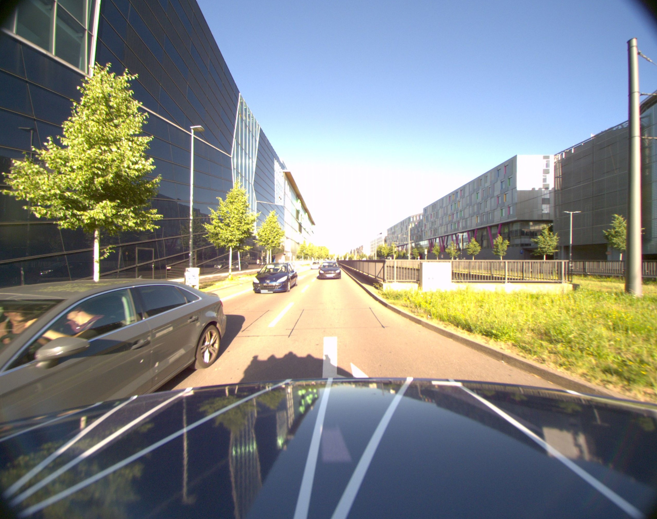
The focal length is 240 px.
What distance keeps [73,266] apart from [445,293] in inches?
633

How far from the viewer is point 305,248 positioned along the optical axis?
60296mm

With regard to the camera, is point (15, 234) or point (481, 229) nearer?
point (15, 234)

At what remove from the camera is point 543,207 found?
5765 centimetres

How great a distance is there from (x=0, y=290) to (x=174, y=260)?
30.0 ft

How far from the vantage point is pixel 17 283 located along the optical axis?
8.90 m

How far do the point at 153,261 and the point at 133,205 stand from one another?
9074 mm

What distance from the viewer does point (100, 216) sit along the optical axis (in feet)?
21.6

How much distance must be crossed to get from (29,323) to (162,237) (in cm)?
1726

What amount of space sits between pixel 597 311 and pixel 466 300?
10.2 ft

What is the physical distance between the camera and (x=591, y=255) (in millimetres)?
47344

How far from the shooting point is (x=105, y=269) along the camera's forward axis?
12281mm

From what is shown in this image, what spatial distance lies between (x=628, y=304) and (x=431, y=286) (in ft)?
18.9

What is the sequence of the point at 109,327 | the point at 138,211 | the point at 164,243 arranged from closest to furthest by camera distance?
the point at 109,327 < the point at 138,211 < the point at 164,243

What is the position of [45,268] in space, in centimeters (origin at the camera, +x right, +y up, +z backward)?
(-1163, -37, -975)

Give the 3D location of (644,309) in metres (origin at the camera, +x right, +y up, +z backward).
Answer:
(9.43, -1.50, -6.91)

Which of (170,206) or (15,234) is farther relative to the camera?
(170,206)

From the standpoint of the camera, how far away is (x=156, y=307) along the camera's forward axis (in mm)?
3250

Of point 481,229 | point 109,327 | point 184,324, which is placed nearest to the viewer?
point 109,327

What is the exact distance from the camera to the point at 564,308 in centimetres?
650

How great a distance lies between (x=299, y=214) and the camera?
79.4m

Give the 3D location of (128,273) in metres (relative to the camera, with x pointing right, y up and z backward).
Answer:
(-11.55, -0.82, -13.67)

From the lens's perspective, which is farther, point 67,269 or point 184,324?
point 67,269
